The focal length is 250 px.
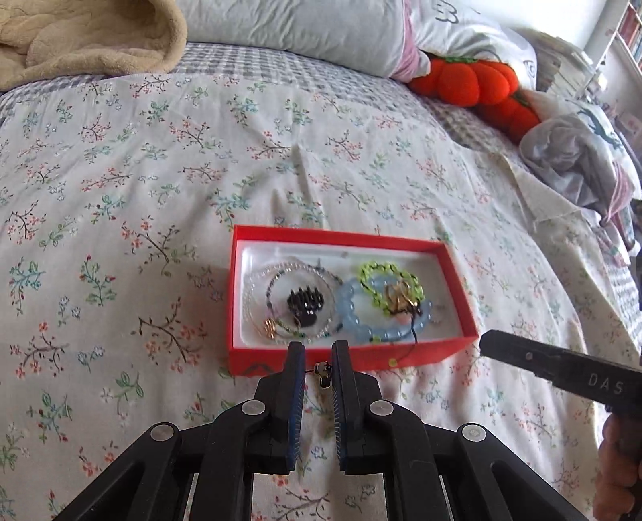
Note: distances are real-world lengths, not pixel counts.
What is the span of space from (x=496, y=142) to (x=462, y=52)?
337mm

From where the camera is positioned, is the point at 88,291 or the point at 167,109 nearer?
the point at 88,291

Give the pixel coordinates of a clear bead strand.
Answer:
(261, 276)

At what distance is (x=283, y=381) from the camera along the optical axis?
9.2 centimetres

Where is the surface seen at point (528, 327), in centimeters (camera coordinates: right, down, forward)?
(25.9, 7.3, 30.0)

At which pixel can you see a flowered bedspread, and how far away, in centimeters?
(120, 168), 27.3 centimeters

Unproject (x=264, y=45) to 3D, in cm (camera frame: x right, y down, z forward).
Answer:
(-13.9, -53.8, 54.7)

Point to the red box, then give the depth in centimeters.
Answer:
(281,234), 21.5 centimeters

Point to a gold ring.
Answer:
[399,295]

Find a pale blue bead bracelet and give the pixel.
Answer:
(353,317)

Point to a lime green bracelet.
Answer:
(385, 270)

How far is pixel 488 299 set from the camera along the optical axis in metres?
0.31

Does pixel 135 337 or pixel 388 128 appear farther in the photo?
pixel 388 128

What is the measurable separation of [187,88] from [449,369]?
49.1cm

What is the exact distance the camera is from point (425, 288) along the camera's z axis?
0.23 metres

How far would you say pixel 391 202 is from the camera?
353mm

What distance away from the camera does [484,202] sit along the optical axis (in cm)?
46.3

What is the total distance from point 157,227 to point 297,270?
0.470 ft

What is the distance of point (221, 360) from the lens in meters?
0.20

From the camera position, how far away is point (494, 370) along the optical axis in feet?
0.84

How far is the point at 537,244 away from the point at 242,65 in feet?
2.08

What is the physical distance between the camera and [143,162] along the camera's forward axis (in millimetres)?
292

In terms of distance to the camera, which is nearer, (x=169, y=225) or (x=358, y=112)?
(x=169, y=225)
